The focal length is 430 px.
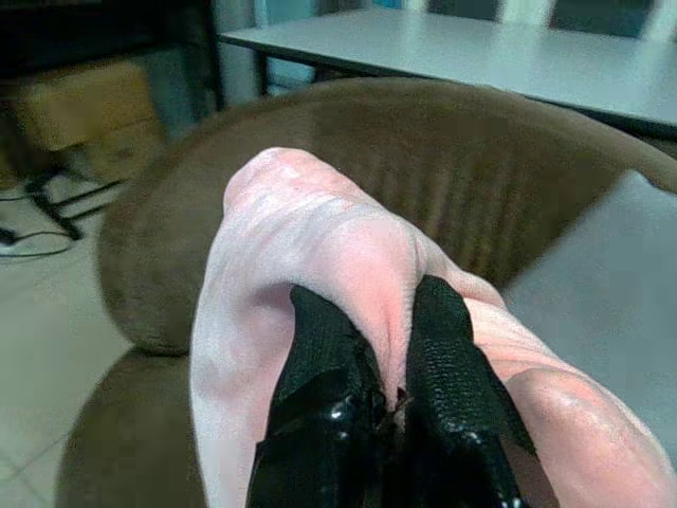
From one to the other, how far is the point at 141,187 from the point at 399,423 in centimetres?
61.1

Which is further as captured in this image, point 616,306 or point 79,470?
point 79,470

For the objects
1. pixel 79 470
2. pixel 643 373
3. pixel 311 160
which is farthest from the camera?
pixel 79 470

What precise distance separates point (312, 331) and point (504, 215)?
22.12 inches

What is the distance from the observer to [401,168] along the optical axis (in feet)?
2.054

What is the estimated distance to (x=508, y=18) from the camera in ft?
3.934

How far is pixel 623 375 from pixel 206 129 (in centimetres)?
58.9

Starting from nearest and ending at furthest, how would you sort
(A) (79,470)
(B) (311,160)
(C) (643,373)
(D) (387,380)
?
(D) (387,380) < (B) (311,160) < (C) (643,373) < (A) (79,470)

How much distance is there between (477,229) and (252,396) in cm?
53.0

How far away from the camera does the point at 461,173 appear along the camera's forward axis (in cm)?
60.2

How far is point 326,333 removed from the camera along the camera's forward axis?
6.6 centimetres

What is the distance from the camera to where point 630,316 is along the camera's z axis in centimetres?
35.2

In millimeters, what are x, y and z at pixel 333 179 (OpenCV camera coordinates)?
(-3, -29, 177)

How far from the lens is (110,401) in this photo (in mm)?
604

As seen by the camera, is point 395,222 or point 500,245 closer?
point 395,222

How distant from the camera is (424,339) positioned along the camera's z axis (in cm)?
6.5

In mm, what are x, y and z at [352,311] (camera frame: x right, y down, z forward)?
(2, 10, 68)

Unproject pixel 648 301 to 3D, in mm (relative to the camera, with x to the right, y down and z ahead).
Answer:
(248, 40, 348)

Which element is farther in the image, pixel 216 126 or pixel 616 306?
pixel 216 126

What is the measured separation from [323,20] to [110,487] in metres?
1.116

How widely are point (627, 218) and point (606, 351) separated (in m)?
0.139

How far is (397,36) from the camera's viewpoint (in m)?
0.989

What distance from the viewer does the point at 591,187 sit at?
0.535 metres
